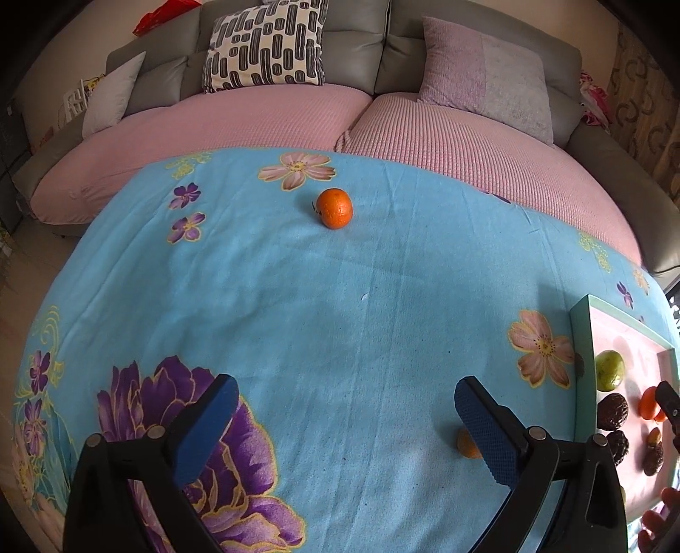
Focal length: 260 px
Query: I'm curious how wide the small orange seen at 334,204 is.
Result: 3.0 centimetres
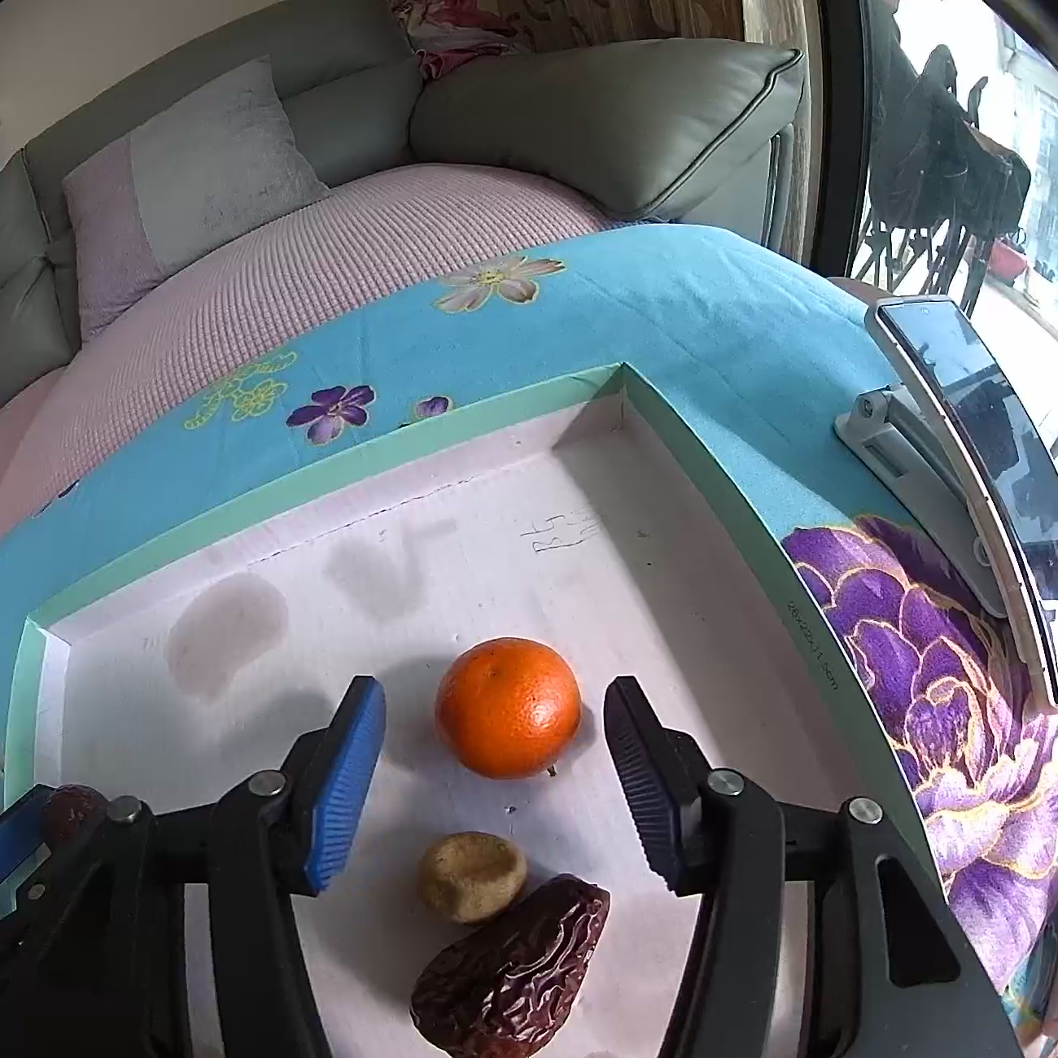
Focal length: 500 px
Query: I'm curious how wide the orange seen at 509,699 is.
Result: 3.5 centimetres
